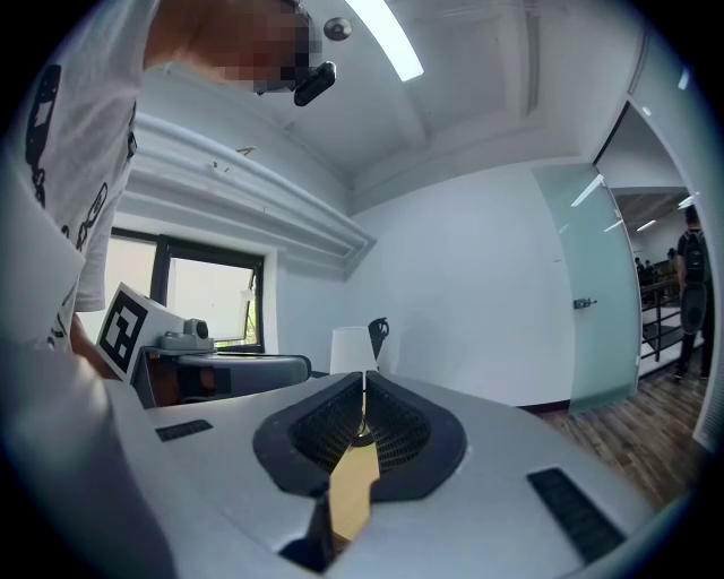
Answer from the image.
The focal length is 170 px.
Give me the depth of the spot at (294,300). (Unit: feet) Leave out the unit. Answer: 5.2
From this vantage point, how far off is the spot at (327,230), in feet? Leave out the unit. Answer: 5.5
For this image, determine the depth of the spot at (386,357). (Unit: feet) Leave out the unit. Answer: 6.0
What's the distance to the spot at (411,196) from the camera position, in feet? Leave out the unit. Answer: 6.0
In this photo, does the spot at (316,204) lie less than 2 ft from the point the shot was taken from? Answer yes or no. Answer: No.
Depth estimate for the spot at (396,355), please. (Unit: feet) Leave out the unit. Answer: 5.8
